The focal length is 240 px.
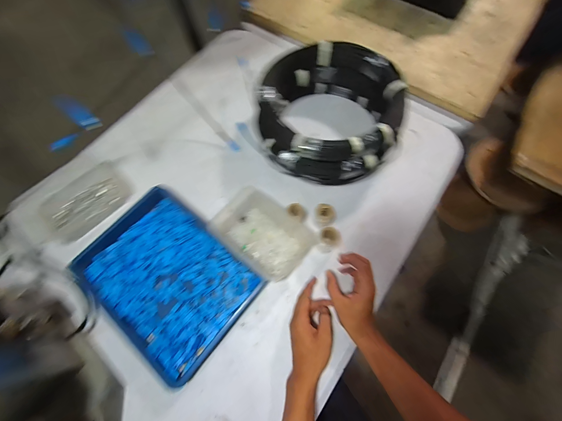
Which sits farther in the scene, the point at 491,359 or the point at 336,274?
the point at 491,359

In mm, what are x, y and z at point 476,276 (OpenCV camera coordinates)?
(916, 311, 1129)

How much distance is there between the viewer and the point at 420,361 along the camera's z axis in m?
1.078

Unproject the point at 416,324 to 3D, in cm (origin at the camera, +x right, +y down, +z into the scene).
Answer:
(63.2, 53.2, 112.5)

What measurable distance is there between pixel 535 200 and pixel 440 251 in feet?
1.359

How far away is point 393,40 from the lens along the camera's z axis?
67.0 centimetres

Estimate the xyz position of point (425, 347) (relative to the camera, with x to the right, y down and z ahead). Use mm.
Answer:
(657, 620, 1093)

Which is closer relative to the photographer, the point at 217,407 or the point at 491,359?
the point at 217,407

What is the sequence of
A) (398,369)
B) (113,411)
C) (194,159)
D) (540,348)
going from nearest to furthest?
(398,369) → (113,411) → (194,159) → (540,348)

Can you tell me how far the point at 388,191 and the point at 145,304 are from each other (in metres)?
0.547

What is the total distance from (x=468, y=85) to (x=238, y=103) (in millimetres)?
582

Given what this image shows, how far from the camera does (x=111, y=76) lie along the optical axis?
134.2 cm

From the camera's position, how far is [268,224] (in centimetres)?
51.3

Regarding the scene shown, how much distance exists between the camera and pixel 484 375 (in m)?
1.050

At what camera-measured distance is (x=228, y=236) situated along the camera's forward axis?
1.651ft

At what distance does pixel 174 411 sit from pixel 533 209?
1499mm

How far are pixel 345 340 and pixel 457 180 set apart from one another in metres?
1.232

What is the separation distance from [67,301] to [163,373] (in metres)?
0.248

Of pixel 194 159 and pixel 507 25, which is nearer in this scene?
pixel 194 159

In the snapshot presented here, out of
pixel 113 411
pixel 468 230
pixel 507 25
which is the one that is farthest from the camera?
pixel 468 230

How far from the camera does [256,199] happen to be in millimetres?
508

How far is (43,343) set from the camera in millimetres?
404

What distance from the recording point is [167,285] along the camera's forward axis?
18.53 inches
